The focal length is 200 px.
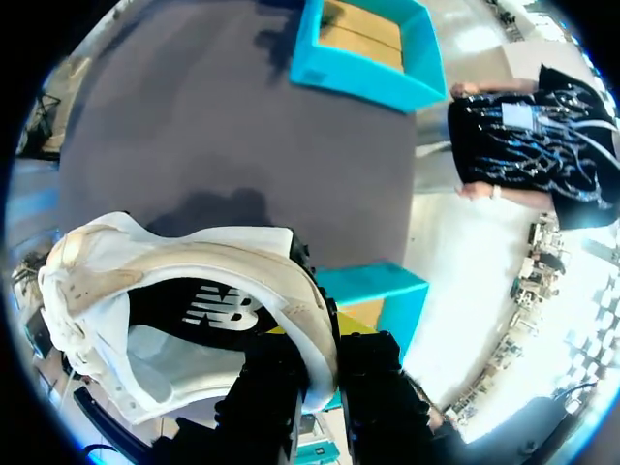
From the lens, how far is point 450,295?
213.9 centimetres

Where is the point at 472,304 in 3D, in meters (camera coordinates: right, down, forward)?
(2.395, 1.071, 2.529)

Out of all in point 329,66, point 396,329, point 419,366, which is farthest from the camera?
point 419,366

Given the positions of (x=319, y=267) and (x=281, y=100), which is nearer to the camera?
(x=281, y=100)

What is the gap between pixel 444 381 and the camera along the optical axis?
3.34 m

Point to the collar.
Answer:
(292, 292)

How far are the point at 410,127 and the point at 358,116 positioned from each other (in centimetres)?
15.6

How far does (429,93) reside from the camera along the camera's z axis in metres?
0.29

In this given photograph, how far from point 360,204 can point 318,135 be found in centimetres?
17.7

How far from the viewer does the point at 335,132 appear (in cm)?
38.2

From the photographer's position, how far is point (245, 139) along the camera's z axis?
0.33 m

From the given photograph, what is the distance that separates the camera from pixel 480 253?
2.21m

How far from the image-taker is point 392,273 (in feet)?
1.46

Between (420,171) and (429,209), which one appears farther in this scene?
(429,209)

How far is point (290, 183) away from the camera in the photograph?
14.92 inches

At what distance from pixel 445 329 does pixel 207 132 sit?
10.650ft

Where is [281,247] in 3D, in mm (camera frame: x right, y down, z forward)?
(-27, 6, 127)

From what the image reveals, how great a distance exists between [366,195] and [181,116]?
42.9cm
